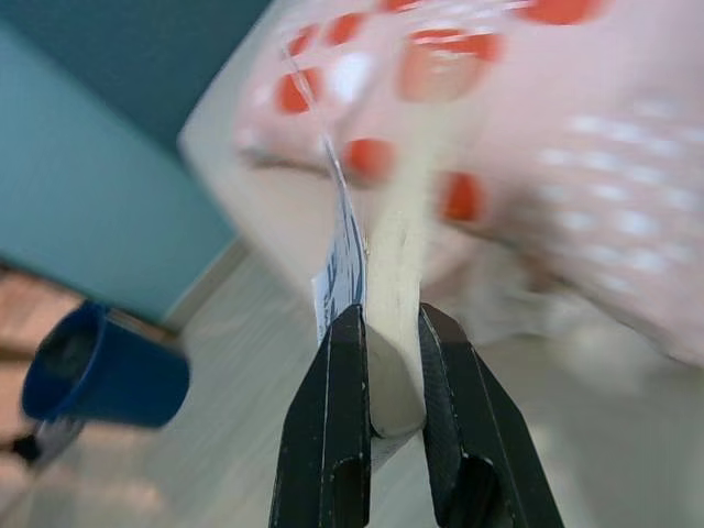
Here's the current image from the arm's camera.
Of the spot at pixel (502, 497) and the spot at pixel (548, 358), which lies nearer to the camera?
spot at pixel (502, 497)
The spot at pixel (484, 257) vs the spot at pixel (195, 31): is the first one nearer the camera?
Yes
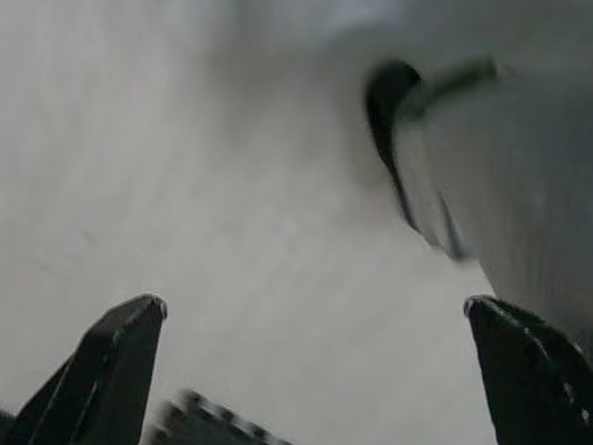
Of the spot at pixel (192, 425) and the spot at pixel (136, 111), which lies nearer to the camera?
spot at pixel (136, 111)
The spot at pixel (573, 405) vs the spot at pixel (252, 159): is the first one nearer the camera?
Yes
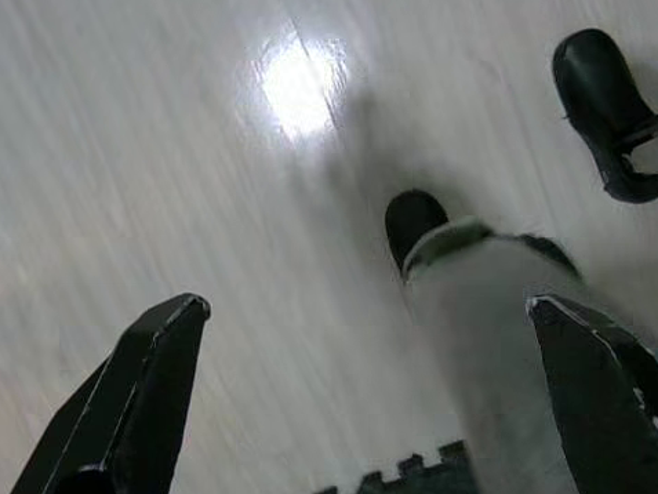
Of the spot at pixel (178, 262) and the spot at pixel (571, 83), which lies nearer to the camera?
spot at pixel (571, 83)
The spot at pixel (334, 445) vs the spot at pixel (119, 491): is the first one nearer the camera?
No
